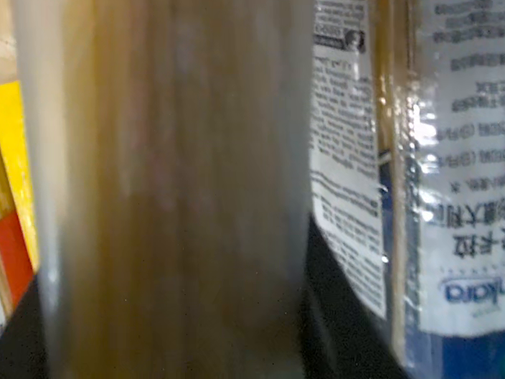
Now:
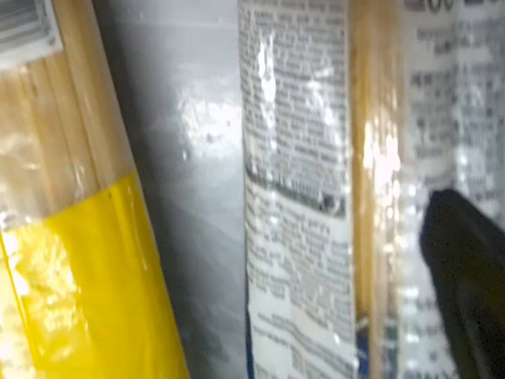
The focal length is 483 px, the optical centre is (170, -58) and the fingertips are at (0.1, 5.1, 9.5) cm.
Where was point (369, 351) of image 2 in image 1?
[392, 186]
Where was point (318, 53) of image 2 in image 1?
out of view
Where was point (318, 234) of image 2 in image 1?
[340, 72]
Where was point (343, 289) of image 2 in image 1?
[365, 124]
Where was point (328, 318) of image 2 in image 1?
[353, 157]
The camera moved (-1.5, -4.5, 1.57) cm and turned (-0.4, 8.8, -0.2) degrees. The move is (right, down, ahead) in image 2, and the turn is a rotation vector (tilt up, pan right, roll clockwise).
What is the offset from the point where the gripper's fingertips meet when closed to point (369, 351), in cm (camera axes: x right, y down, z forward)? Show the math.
In image 1: (392, 186)
Lens distortion: small
With the camera's turn undone = (392, 186) rotated by (0.4, -8.8, 0.2) degrees = (306, 169)
Parallax in y = 169 - 351 = -182 px
Pixels from centre = 169 - (-58) = 227 px
Depth = (focal length * move down - pixels from centre * move ahead) / parallax = (483 * (-4.5) - 227 * 1.57) / (-182) = (-2173.5 - 356.39) / (-182) = -2529.89 / (-182) = 13.9 cm
Right of the camera ≈ 5.7 cm
Down from the camera ≈ 11.0 cm
Offset = (right, down, depth) - fingertips = (5.7, 11.0, 13.9) - (0.1, 5.1, 9.5) = (5.6, 5.9, 4.4) cm
If I closed now, would that point be between the fingertips? no
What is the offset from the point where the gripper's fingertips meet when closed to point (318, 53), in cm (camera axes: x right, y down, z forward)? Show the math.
In image 1: out of view, so can't triangulate
Estimated depth ≈ 14.4 cm
Right of the camera ≈ 4.4 cm
Down from the camera ≈ 3.1 cm
Offset = (right, down, depth) - fingertips = (4.4, 3.1, 14.4) - (0.1, 5.1, 9.5) = (4.3, -2.0, 4.9) cm
If I closed now, would that point be between the fingertips? no
